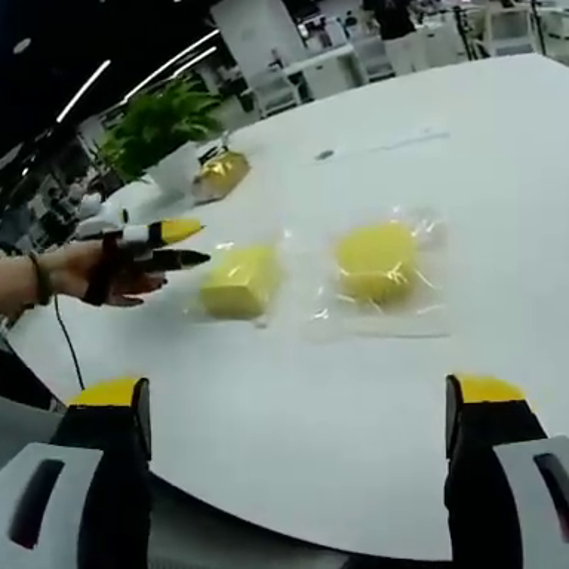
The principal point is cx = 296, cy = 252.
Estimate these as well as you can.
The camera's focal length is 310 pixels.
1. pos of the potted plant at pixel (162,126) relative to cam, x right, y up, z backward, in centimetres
(-35.5, 31.0, -72.9)
